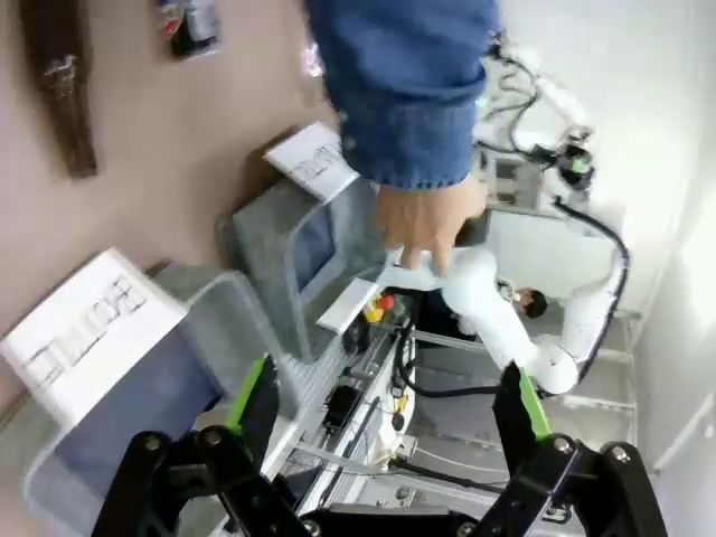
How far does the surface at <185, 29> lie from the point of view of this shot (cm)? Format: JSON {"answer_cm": 28}
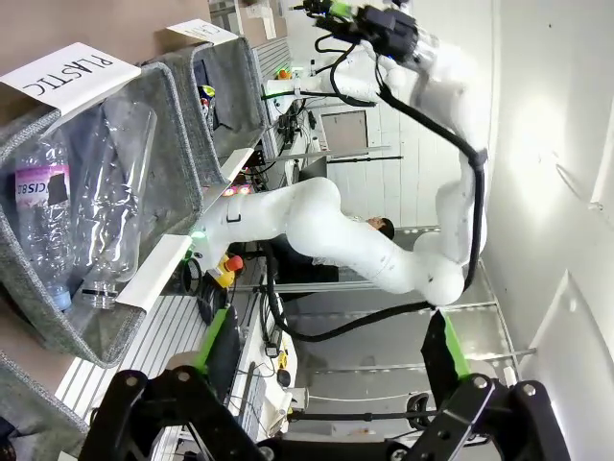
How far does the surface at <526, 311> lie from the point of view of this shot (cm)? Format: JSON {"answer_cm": 224}
